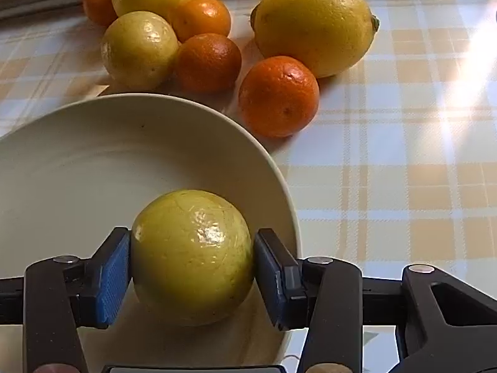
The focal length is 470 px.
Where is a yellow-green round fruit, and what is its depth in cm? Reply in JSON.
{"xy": [192, 256], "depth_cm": 12.5}
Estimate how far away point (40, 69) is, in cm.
33.8
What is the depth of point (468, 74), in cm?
22.2
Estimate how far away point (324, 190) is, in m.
0.20
